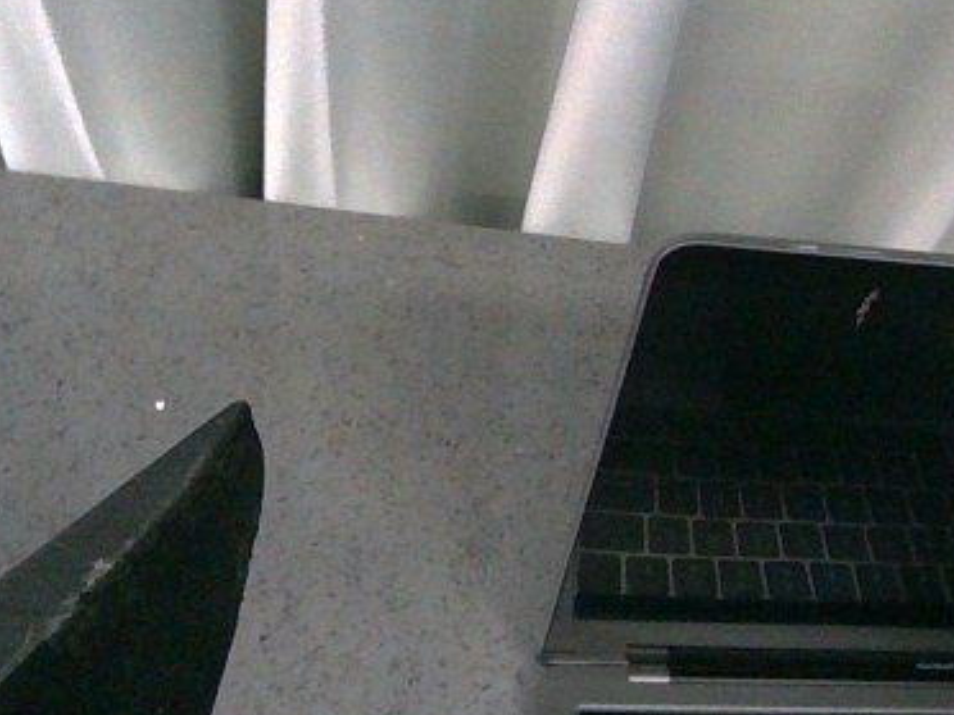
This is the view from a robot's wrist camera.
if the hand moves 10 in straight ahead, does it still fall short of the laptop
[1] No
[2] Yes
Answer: 1
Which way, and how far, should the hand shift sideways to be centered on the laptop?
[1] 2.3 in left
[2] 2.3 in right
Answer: 2
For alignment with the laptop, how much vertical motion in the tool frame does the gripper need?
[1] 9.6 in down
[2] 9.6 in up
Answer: 1
